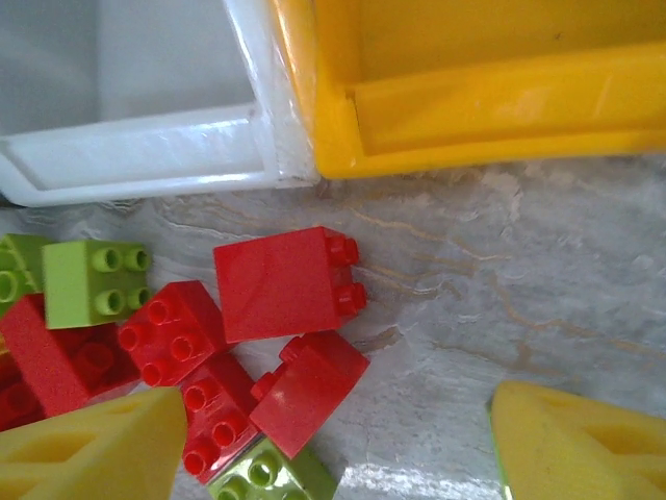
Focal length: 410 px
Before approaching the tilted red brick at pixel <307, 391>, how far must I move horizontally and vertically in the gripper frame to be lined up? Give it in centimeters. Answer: 0.9 left and 2.0 down
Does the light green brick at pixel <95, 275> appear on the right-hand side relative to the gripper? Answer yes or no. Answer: no
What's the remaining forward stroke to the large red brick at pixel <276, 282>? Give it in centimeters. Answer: 4.2
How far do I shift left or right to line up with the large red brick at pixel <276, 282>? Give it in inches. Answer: 0.8 left
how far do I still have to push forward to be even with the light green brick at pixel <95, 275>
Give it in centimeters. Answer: 6.1
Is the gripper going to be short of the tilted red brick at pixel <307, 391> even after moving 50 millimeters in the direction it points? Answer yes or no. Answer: no
